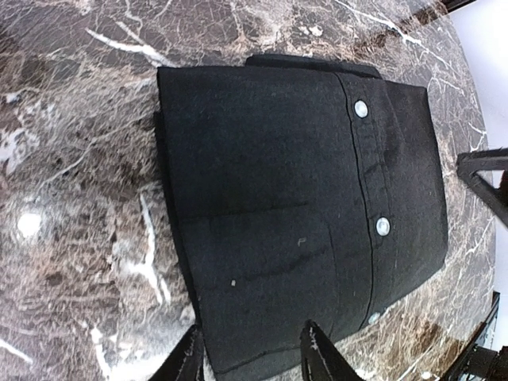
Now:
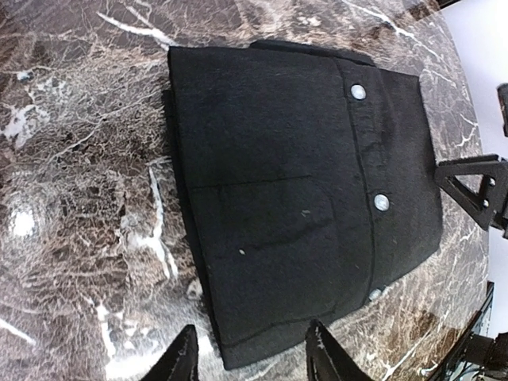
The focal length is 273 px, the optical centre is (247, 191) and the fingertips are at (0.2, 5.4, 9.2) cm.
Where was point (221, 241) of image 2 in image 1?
[212, 272]
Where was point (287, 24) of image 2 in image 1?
[287, 34]
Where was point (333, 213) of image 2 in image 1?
[331, 241]
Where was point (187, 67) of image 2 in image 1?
[177, 90]
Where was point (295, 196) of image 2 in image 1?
[290, 225]
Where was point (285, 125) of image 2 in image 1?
[281, 150]
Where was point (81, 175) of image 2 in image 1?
[71, 202]
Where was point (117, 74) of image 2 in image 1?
[106, 95]
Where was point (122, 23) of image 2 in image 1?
[112, 40]
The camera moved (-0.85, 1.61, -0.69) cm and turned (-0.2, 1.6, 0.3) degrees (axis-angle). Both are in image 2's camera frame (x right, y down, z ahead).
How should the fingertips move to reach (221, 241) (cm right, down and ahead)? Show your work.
Same point in image 1: (212, 272)
Lens distortion: too large to triangulate
Depth by eye ≈ 15.1 cm
Right of the camera = (x - centre x) * depth / focal length = (221 - 247) * 15.1 / 273 = -1.4 cm
Down from the camera = (y - centre y) * depth / focal length = (241 - 191) * 15.1 / 273 = 2.8 cm
Offset = (right, down, depth) - fingertips = (-1.4, 2.8, 15.1) - (0.2, 5.4, 9.2) = (-1.6, -2.6, 5.9) cm
Between the fingers? no
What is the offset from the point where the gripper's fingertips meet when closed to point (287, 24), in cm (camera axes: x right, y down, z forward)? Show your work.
Same point in image 1: (287, 34)
Lens distortion: too large to triangulate
Depth by eye ≈ 21.2 cm
Right of the camera ≈ 3.7 cm
Down from the camera ≈ -15.1 cm
Offset = (right, down, depth) - fingertips = (3.7, -15.1, 21.2) - (0.2, 5.4, 9.2) = (3.5, -20.5, 12.0) cm
Between the fingers? no
